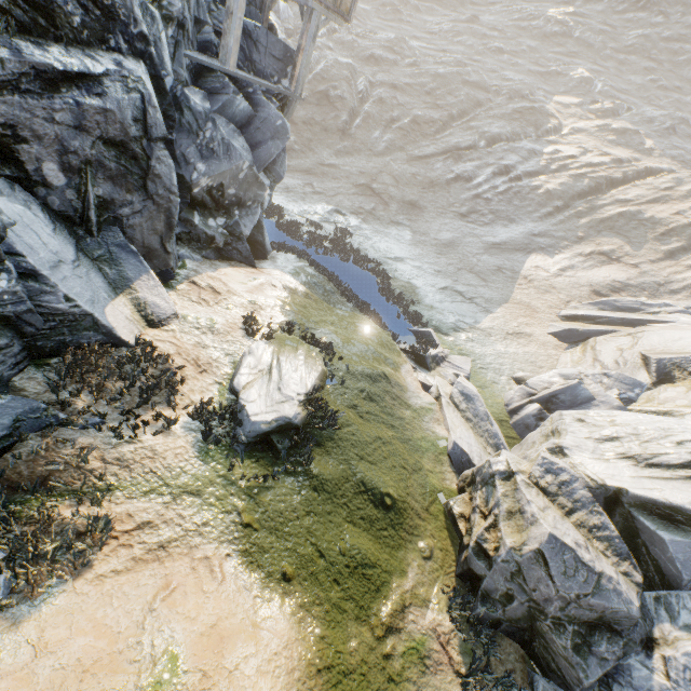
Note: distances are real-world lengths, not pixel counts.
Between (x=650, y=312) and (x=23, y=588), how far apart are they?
1057 inches

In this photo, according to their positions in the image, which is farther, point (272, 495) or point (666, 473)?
point (666, 473)

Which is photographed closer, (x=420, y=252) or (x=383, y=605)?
(x=383, y=605)

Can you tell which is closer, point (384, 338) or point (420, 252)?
point (384, 338)

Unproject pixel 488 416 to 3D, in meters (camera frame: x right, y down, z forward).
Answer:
(4.96, 2.45, 11.97)

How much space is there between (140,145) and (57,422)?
19.0 ft

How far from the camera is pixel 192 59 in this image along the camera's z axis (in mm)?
11477

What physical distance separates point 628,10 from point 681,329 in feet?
325

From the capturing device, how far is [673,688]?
18.4 feet

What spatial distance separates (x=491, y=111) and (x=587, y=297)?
29.9 metres

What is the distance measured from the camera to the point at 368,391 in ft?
33.3

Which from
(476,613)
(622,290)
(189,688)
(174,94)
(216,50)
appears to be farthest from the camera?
(622,290)

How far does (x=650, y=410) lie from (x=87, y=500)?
16.1m

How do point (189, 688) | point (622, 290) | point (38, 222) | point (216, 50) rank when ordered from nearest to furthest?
point (189, 688) → point (38, 222) → point (216, 50) → point (622, 290)

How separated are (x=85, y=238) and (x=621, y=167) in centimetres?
4479

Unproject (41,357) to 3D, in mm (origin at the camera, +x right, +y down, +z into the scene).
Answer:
(-5141, 210, 5844)

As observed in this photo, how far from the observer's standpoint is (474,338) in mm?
17656

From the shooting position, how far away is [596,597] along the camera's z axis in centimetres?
580

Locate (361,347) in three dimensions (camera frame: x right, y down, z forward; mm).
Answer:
(550, 57, 12141)

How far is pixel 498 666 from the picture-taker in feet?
21.1

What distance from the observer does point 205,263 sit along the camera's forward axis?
11.4 m

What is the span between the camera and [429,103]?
3891 centimetres

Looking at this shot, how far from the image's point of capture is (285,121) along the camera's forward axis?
14516 mm
